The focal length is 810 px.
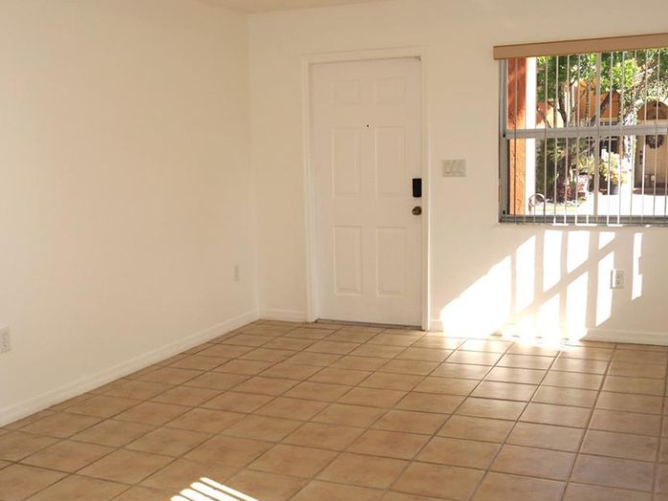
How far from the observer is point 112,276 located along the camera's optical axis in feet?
16.3

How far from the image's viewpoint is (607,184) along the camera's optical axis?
18.3 feet

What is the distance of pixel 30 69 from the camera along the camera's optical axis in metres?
4.33

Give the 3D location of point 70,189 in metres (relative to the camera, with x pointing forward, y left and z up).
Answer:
(4.63, 1.51, 0.35)

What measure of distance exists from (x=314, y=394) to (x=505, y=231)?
2032 millimetres

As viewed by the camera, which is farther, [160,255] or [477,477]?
[160,255]

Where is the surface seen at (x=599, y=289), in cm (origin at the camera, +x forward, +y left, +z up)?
(564, -183, -27)

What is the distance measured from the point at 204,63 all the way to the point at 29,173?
191cm

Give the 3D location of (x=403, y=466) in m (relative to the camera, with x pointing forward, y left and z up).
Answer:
(3.52, -0.30, -0.94)

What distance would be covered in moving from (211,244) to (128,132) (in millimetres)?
1220

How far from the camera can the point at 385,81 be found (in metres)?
6.14

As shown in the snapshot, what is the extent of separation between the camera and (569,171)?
565 centimetres

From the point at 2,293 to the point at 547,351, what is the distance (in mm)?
3463

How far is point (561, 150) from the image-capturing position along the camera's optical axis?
5638 millimetres

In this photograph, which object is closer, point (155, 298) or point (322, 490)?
point (322, 490)

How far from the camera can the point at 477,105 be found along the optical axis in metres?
5.82

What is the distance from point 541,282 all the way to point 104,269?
2987mm

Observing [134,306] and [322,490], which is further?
[134,306]

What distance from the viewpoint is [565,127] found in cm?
561

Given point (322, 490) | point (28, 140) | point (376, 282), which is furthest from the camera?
point (376, 282)

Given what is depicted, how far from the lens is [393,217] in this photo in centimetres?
625

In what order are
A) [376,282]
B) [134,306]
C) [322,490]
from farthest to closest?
[376,282]
[134,306]
[322,490]

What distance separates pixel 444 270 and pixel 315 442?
2497 millimetres
